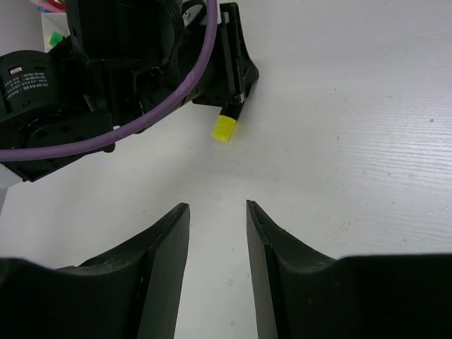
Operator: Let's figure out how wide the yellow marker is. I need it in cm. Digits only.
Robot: 2.4
